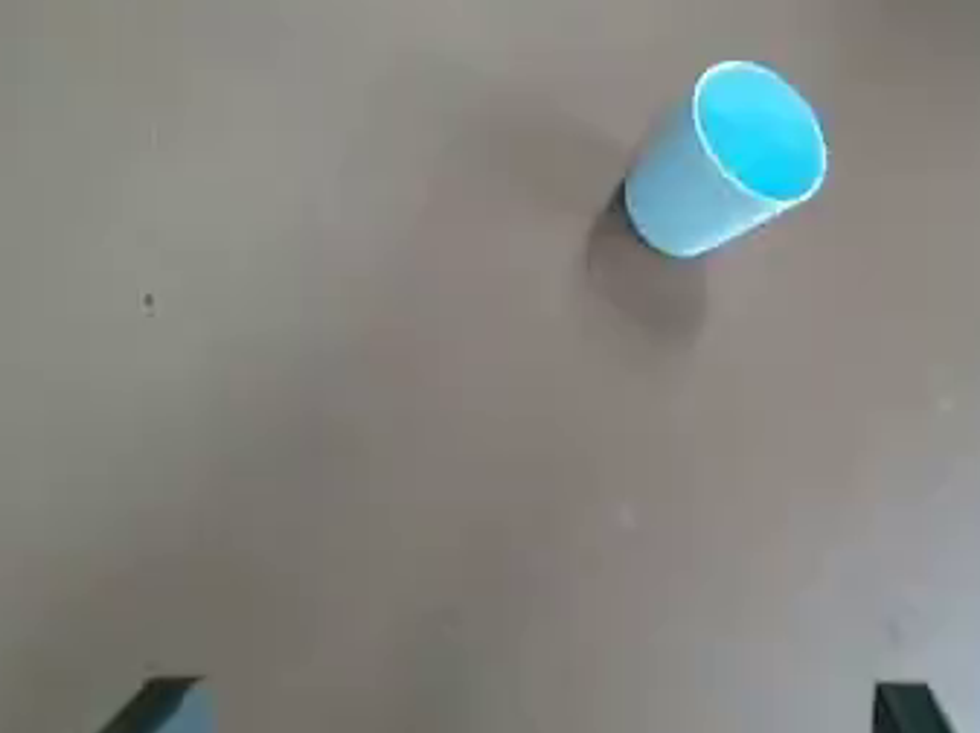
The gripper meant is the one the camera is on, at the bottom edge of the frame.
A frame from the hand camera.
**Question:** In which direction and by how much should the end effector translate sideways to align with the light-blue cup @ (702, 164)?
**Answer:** right 4.5 cm

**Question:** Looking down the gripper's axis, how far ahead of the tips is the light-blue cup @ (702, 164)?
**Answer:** ~37.1 cm

